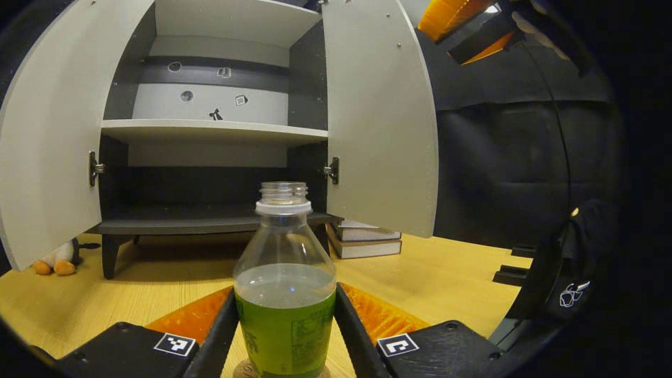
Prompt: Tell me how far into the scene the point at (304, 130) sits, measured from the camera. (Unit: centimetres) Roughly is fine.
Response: 42 cm.

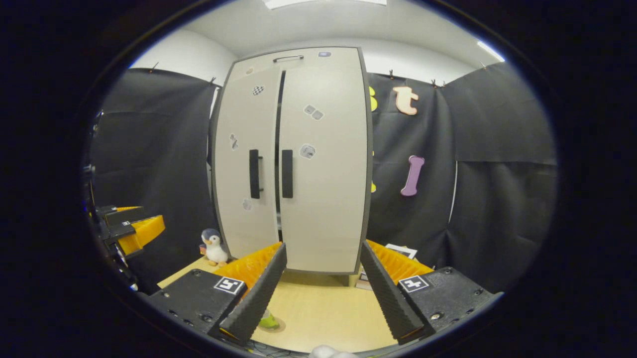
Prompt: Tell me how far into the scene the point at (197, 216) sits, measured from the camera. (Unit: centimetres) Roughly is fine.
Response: 85 cm.

